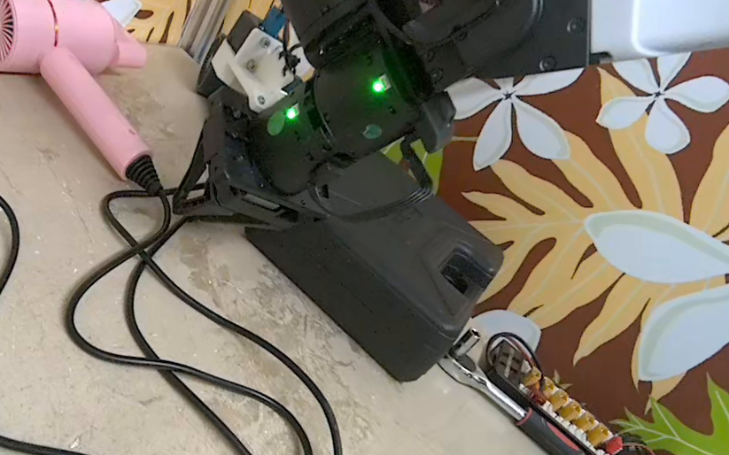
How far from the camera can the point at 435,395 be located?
0.51 metres

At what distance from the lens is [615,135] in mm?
664

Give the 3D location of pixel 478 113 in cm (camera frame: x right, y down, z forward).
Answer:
(11.4, -11.4, 71.6)

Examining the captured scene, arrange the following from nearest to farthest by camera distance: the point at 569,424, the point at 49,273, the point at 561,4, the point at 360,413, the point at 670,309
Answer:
the point at 561,4 → the point at 49,273 → the point at 360,413 → the point at 569,424 → the point at 670,309

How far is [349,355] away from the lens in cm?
47.8

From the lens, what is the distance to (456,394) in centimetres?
53.6

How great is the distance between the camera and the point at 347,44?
0.34 meters

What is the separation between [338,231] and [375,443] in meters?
0.15

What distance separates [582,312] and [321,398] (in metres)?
0.41

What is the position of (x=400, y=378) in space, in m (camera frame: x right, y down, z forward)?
(0.024, 0.113, 0.488)

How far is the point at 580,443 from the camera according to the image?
56.5 cm

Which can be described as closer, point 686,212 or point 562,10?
point 562,10

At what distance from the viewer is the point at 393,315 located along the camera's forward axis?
47.4 cm

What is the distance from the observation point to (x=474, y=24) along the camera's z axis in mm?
304

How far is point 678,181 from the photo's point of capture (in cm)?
64.8

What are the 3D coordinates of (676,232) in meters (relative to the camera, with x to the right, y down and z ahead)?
(0.279, 0.008, 0.656)

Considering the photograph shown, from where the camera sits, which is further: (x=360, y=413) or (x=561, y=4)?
(x=360, y=413)

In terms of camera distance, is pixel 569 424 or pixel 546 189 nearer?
pixel 569 424

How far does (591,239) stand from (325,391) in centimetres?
37.2

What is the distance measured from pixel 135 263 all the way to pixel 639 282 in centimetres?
50.6

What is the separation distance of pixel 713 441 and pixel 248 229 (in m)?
0.50

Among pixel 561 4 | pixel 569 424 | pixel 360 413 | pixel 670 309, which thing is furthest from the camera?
pixel 670 309

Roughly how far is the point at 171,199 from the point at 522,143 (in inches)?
15.50
